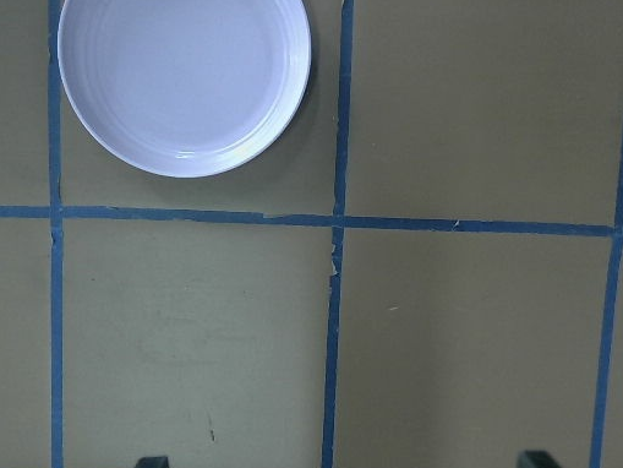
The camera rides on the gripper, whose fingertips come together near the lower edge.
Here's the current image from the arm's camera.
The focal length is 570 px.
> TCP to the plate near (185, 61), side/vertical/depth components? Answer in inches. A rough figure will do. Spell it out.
Left four inches, up seven inches, forward thirteen inches
